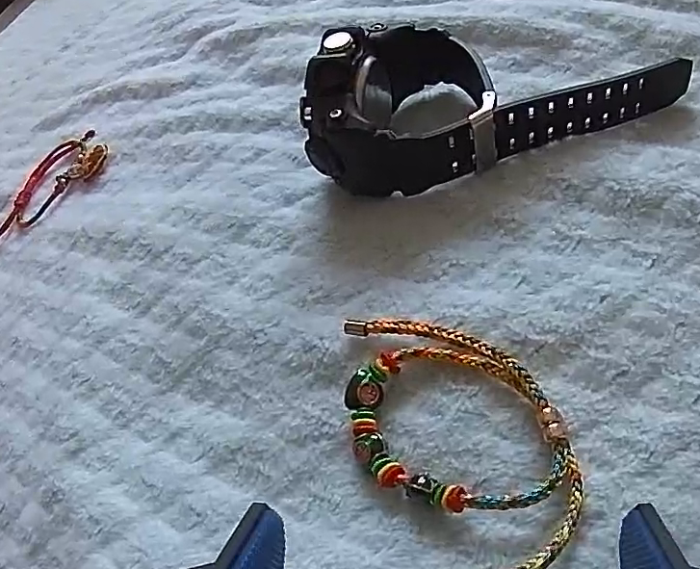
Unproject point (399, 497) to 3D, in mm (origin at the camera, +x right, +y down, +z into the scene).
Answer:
(11, 50, 134)

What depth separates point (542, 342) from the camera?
0.472 feet

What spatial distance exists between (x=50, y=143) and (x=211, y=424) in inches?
11.02

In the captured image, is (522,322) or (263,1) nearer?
(522,322)

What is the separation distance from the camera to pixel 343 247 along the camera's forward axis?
7.44 inches

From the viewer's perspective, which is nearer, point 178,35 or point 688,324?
point 688,324

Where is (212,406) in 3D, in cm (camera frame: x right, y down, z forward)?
(-4.1, 3.5, 17.0)

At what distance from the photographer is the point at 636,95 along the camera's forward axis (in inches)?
7.04

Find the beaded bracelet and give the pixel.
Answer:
[472,452]

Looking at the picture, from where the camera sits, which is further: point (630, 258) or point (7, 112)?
point (7, 112)

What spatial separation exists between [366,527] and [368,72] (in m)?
0.143

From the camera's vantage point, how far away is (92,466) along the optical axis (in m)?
0.174

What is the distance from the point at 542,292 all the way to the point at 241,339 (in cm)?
9.1

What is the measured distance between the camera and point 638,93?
0.586 feet

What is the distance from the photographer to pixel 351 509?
13.6 centimetres

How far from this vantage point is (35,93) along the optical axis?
443mm

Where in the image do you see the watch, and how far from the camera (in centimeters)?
(409, 116), 22.1 centimeters

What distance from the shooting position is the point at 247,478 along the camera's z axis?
15.1 cm

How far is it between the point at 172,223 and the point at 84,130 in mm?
162
